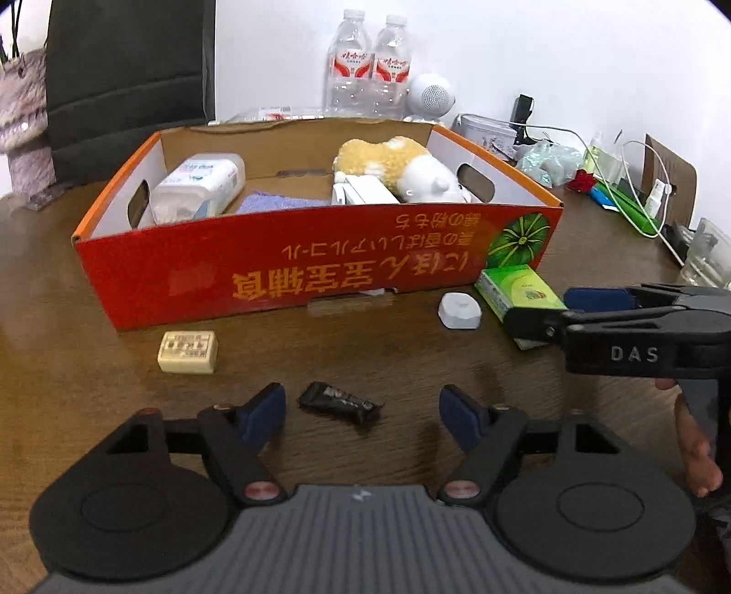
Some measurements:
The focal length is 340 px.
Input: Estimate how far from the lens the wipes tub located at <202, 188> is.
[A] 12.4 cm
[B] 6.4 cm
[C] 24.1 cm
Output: [C] 24.1 cm
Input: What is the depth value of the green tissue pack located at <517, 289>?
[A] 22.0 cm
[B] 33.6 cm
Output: [A] 22.0 cm
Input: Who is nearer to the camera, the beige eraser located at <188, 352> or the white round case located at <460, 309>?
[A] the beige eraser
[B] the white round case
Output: [A] the beige eraser
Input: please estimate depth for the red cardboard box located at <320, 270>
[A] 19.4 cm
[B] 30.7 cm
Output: [A] 19.4 cm
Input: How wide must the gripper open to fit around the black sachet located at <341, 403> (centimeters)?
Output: 1.4 cm.
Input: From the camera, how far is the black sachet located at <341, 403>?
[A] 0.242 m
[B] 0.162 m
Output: [B] 0.162 m
